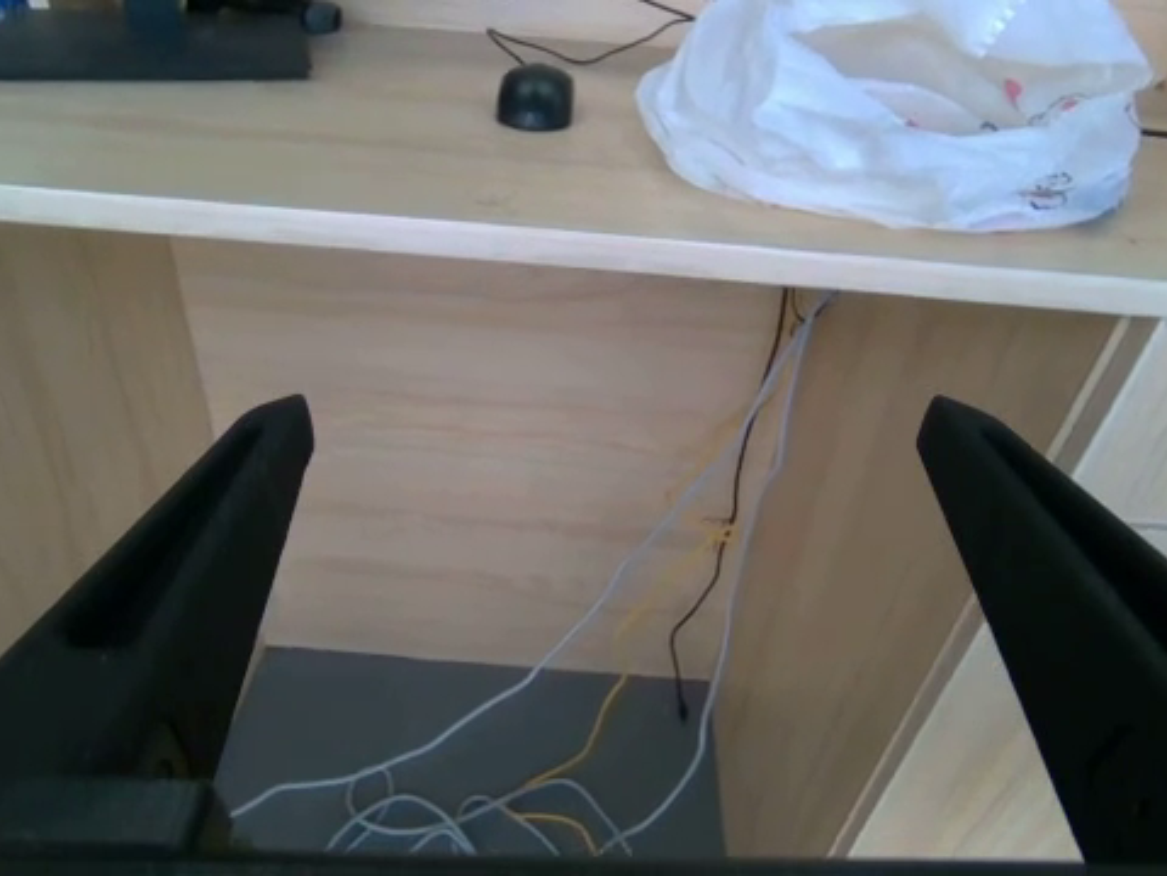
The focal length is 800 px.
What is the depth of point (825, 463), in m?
0.780
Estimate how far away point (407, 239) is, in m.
0.382
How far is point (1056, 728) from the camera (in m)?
0.098
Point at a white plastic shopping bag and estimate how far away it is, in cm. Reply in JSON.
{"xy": [881, 113], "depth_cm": 32.5}
